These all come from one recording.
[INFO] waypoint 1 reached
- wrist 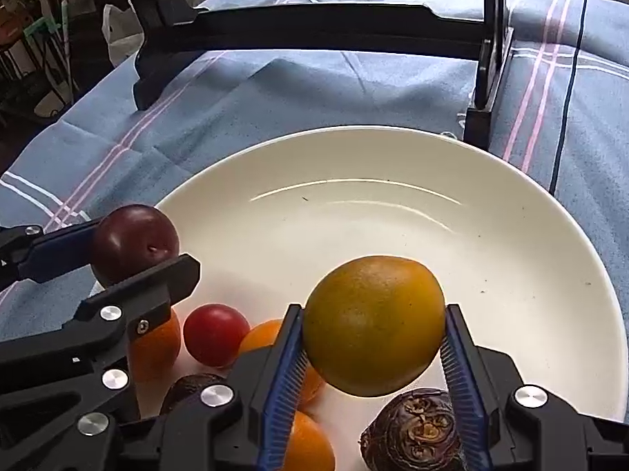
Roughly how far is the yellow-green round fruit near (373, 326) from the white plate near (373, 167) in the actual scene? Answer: about 150 mm
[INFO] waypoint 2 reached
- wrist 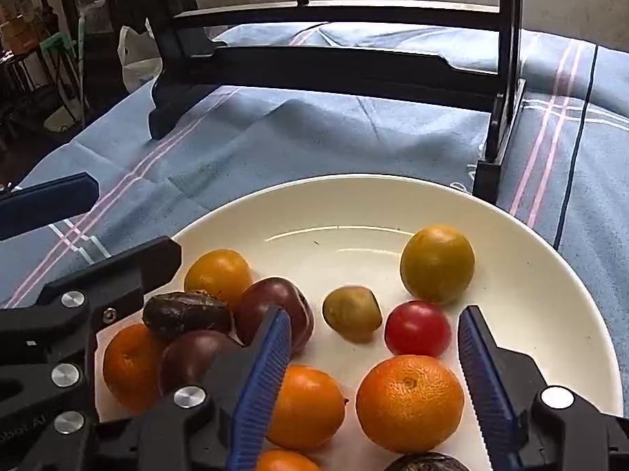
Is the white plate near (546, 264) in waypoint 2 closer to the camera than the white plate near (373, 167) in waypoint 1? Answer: yep
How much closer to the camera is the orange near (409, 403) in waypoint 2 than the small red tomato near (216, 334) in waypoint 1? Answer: 25 mm
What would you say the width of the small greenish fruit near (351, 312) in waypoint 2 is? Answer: about 28 mm
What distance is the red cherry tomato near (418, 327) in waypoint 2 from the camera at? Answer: about 179 mm
